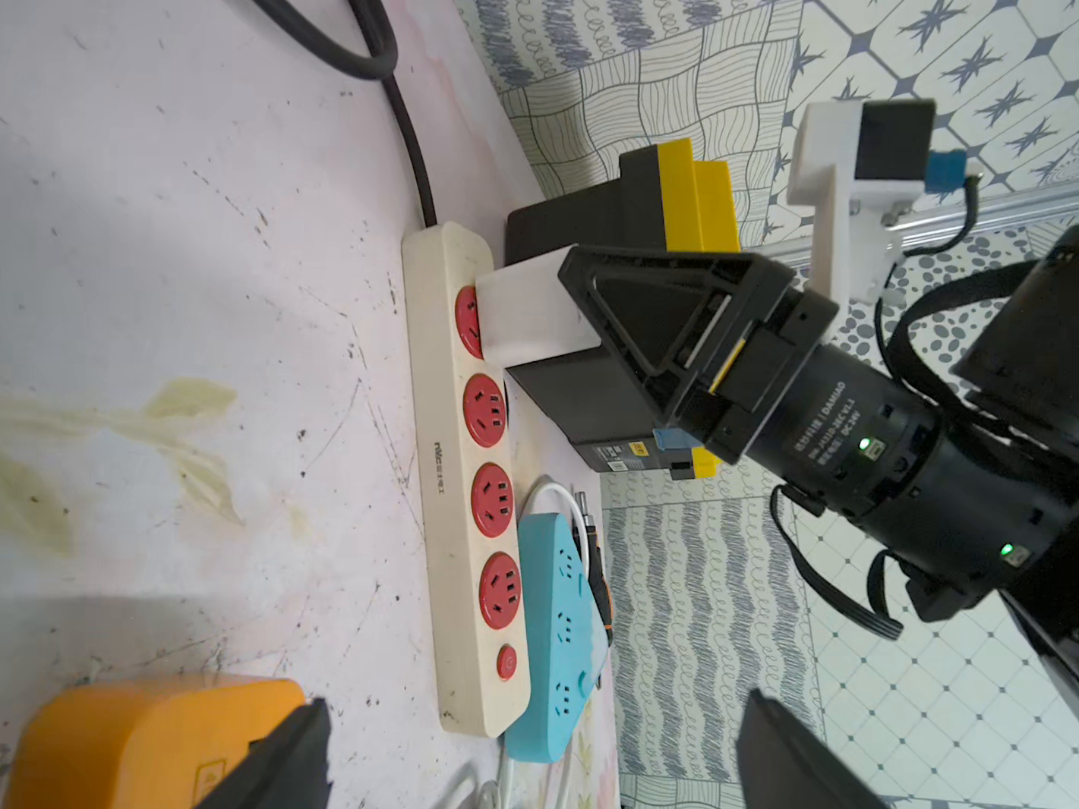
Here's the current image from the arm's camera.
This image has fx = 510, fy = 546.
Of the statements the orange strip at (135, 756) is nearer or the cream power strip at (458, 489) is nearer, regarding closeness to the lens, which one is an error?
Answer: the cream power strip is nearer
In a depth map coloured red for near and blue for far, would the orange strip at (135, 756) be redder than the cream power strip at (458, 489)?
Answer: yes
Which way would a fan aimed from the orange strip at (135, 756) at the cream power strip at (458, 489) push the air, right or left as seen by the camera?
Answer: right
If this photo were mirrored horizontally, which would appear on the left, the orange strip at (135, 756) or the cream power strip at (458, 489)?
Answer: the cream power strip
